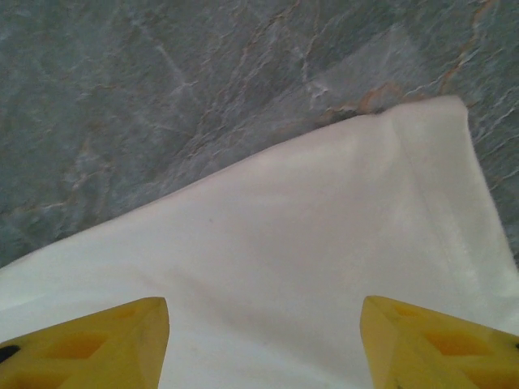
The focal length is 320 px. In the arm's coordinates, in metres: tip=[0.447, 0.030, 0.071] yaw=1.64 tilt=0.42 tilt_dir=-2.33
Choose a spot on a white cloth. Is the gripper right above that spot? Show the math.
White cloth: at (265, 254)
Going straight down, the gripper lands at: (296, 254)
Gap right in the picture ≈ -0.014 m
Gap up in the picture ≈ -0.002 m
Picture right, in the arm's axes = (cos(yaw), sin(yaw)) = (cos(1.64), sin(1.64)) = (-0.069, 0.998)
Picture up, in the arm's axes = (-sin(yaw), cos(yaw)) = (-0.998, -0.069)
Move = gap right × picture right + gap up × picture up = -0.014 × (-0.069, 0.998) + (-0.002) × (-0.998, -0.069) = (0.003, -0.014) m
Goal = tip + move = (0.447, 0.030) + (0.003, -0.014) = (0.450, 0.016) m
Length of the move = √(0.003² + (-0.014)²) = 0.014 m
Lined up (within 0.02 m)? 0.014 < 0.02, so yes
